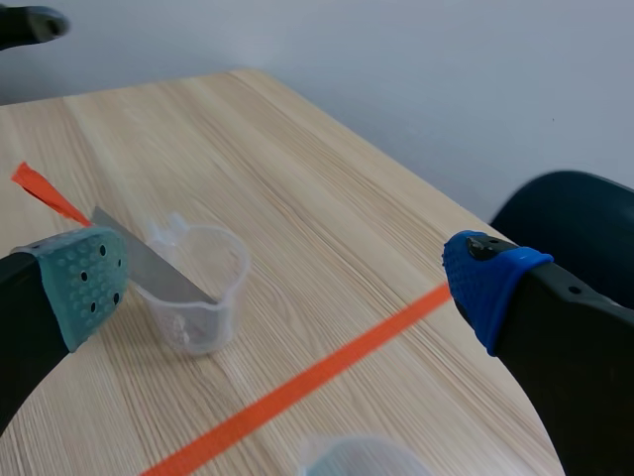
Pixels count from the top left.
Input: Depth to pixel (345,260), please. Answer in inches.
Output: It's about 18 in away.
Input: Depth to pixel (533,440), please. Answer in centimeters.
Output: That's 33 cm.
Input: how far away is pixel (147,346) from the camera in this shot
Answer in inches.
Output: That's 14 in.
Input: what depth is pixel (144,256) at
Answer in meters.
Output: Close to 0.32 m.
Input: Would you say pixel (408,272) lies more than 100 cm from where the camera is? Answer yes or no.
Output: No
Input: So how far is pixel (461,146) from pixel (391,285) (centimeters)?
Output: Looks like 69 cm.
